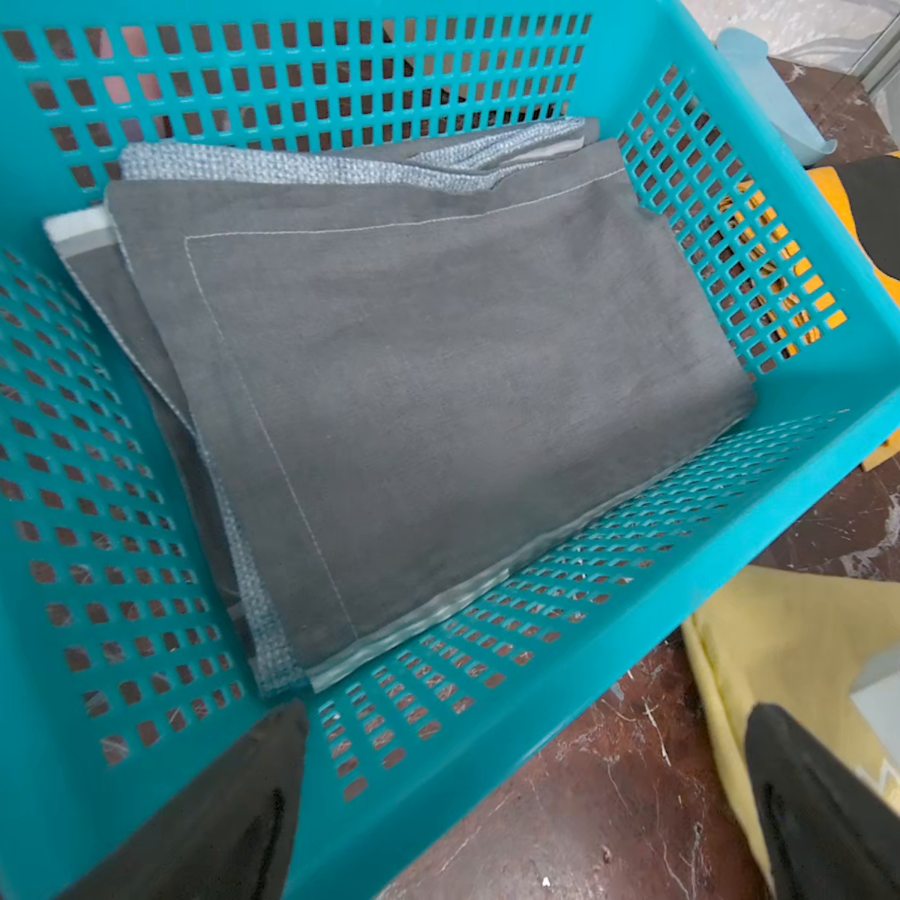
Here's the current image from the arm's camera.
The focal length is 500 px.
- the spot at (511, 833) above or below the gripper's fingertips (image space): below
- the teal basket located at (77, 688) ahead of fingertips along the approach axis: 1.7 centimetres
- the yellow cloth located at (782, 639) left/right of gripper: right
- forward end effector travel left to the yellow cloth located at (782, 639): 14.7 centimetres
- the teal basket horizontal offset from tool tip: left 10.2 centimetres
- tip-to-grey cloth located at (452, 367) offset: left 3.3 centimetres / up 1.1 centimetres / forward 16.8 centimetres
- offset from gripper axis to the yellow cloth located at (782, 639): right 14.8 centimetres / down 13.3 centimetres
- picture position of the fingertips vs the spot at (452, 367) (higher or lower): lower
